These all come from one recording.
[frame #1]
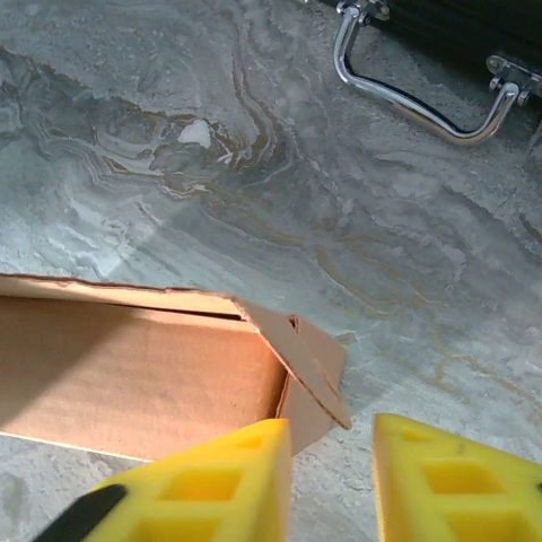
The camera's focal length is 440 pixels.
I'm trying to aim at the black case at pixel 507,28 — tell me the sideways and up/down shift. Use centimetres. right 8.1, then up 8.7
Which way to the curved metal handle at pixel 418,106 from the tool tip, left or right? right
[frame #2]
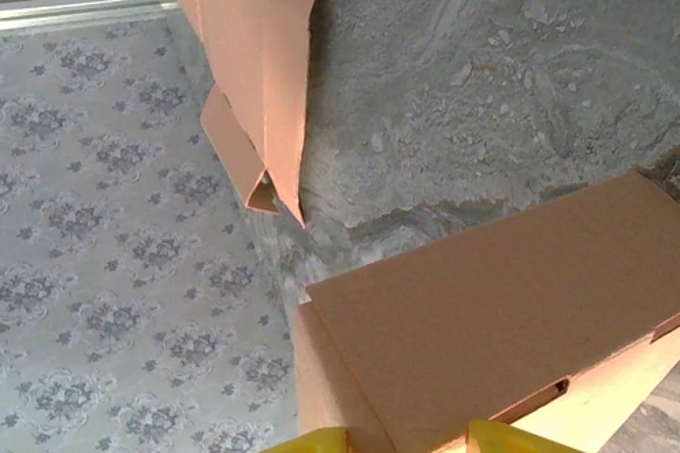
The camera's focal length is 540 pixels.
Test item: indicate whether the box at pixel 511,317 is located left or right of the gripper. right
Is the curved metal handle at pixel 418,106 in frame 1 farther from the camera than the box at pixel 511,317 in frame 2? yes
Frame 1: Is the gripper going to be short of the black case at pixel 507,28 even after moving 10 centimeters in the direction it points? yes
